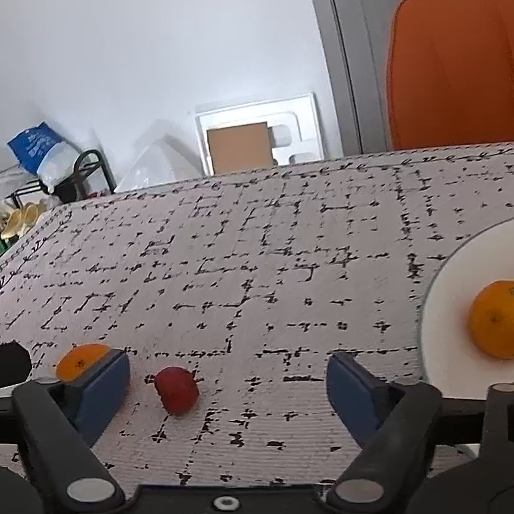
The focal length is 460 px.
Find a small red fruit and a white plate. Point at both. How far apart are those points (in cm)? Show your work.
Small red fruit: at (177, 389), depth ≈ 22.8 cm
White plate: at (459, 262), depth ≈ 21.9 cm
Difference across the image ≈ 16.1 cm
Depth difference = 22.8 − 21.9 = 0.9 cm
Distance = √(difference across the image² + depth difference²) = √(16.1² + 0.9²) = 16.1 cm
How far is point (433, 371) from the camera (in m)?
0.168
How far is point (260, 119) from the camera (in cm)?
167.1
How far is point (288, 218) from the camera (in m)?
0.381
